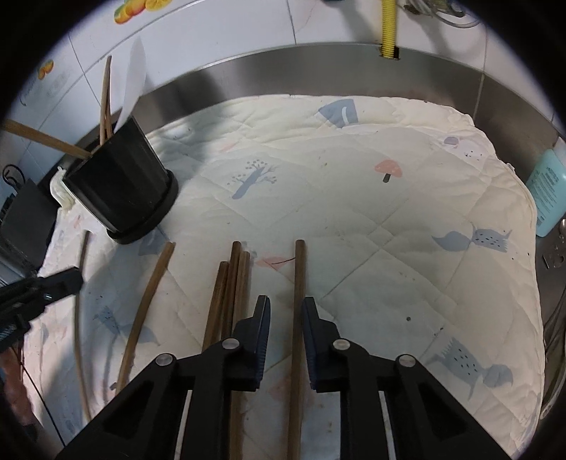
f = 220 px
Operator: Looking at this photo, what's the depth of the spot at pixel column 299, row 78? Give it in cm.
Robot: 21.8 centimetres.
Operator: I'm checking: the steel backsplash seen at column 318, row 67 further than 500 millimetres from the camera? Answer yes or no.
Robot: No.
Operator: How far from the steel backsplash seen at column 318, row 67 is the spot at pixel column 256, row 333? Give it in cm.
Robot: 29.1 centimetres.
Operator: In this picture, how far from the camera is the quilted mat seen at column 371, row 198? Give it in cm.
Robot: 17.5 centimetres.
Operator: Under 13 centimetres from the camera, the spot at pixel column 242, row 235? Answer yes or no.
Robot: No.
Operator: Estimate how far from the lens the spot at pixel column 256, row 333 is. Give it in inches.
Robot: 3.4 inches.
